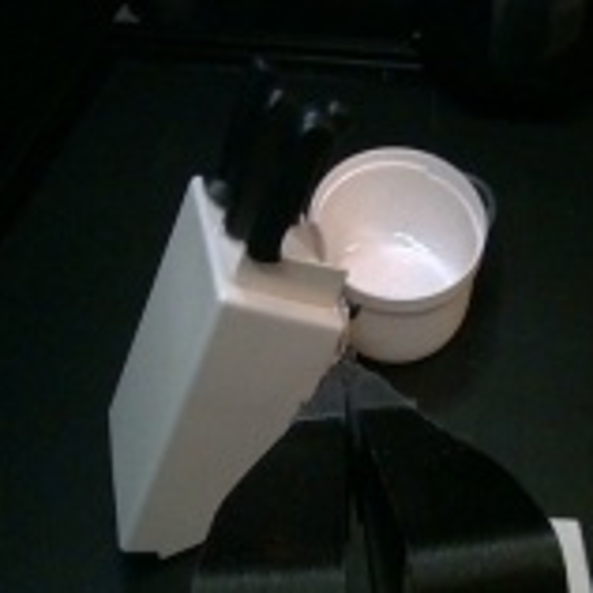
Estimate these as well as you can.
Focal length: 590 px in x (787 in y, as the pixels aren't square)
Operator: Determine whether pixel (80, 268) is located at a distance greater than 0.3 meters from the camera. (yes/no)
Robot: yes
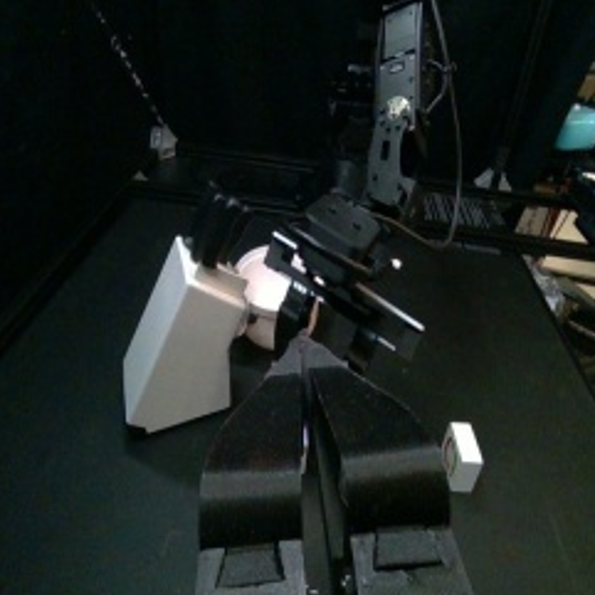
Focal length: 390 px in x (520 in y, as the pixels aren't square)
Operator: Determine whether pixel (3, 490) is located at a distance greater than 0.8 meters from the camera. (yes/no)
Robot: no
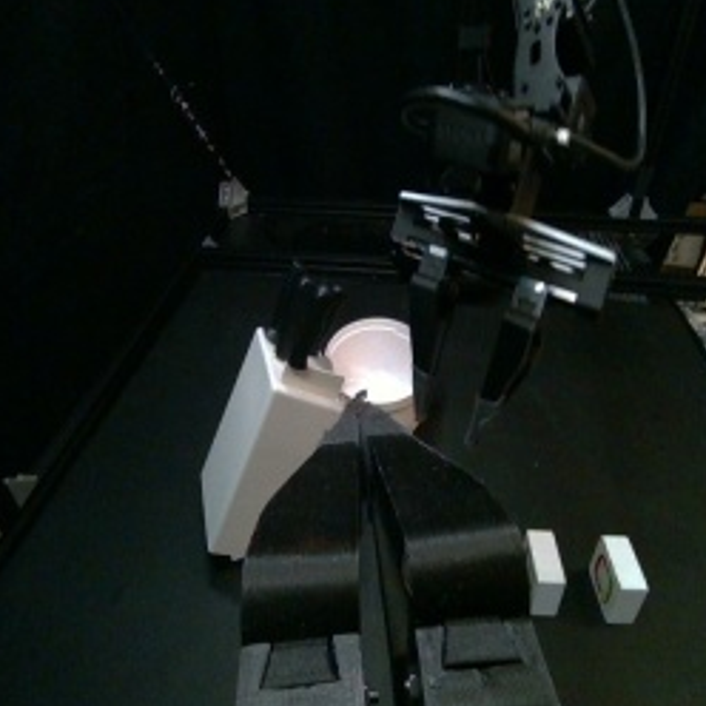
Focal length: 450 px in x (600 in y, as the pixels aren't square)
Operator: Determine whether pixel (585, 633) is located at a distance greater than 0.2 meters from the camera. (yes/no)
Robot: yes
